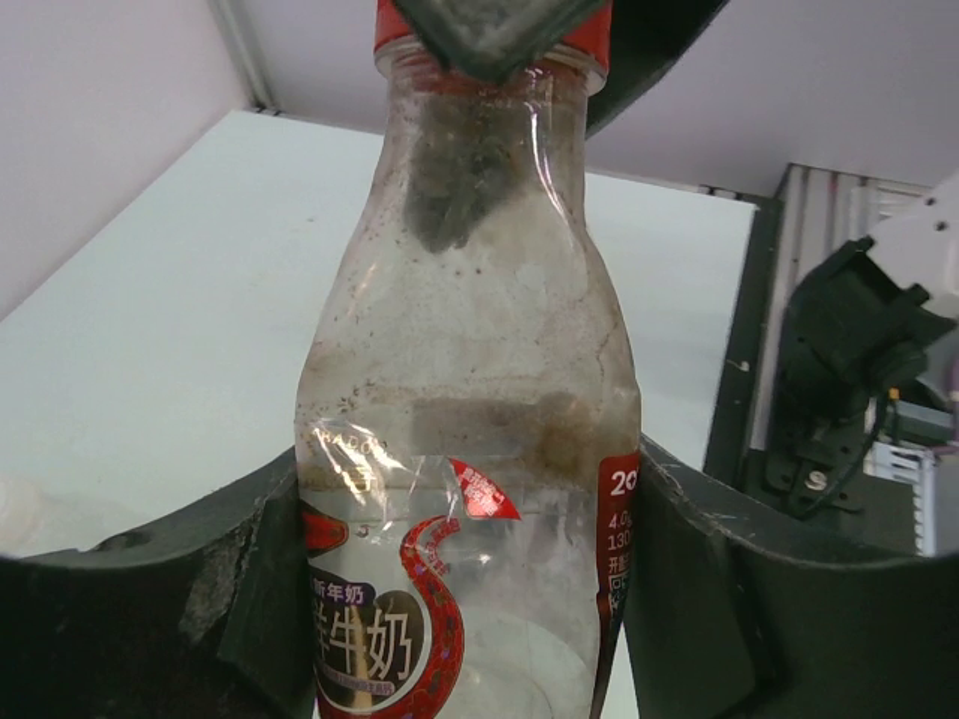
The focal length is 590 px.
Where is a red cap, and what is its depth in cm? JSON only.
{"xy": [591, 38], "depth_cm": 10.3}
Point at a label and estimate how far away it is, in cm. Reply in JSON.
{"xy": [618, 471], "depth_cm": 10.8}
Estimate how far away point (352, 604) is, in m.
0.102
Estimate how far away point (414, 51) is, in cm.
10.1
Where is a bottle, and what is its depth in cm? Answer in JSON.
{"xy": [468, 400], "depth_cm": 10.1}
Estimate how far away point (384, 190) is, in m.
0.107
